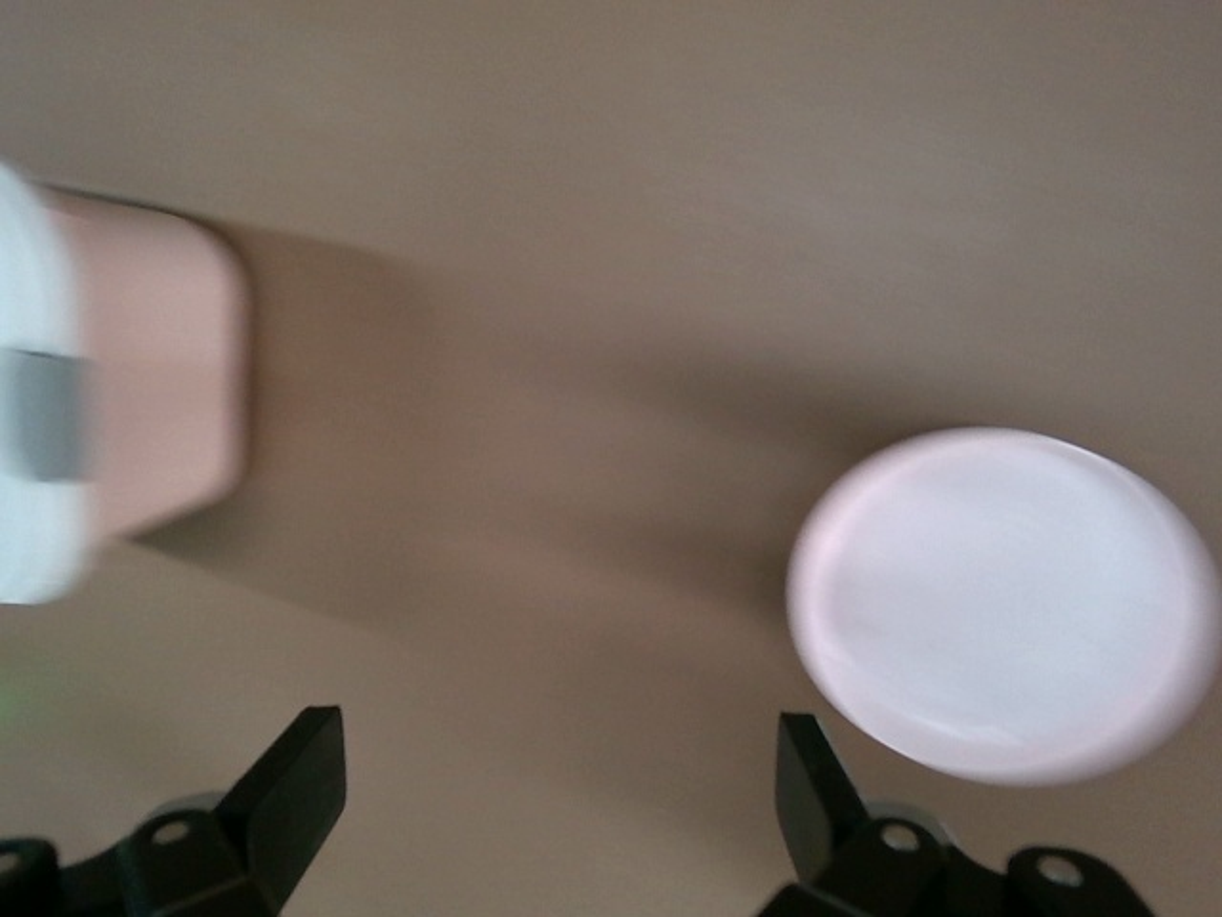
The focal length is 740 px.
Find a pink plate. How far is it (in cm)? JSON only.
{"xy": [1003, 602], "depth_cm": 38.2}
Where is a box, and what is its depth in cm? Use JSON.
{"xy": [117, 402], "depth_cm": 39.6}
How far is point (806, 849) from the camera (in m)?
0.125
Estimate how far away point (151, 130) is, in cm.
48.7
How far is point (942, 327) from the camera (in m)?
0.366
